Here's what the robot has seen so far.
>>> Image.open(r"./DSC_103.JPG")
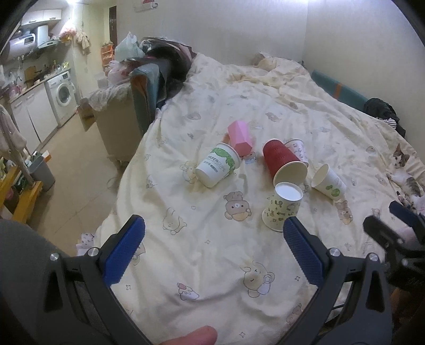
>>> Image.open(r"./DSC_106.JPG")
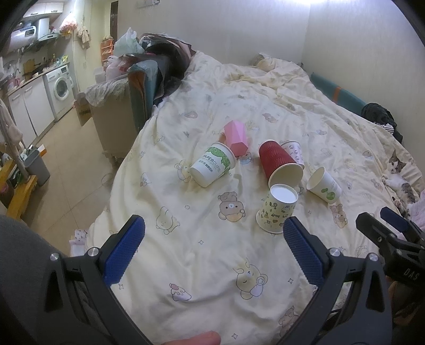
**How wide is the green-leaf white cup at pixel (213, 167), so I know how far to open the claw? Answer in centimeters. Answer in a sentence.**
The physical width of the green-leaf white cup at pixel (213, 167) comes out to 5.8 centimetres.

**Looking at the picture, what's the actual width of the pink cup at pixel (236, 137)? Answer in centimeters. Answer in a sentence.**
The span of the pink cup at pixel (236, 137) from edge to edge is 5.9 centimetres.

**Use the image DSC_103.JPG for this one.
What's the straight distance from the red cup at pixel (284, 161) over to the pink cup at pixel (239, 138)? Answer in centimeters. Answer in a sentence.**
A straight line from the red cup at pixel (284, 161) to the pink cup at pixel (239, 138) would be 14.2 centimetres long.

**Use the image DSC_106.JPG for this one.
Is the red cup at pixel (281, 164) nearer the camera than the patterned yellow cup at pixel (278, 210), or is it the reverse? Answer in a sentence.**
Between the red cup at pixel (281, 164) and the patterned yellow cup at pixel (278, 210), the one that comes first in depth is the patterned yellow cup.

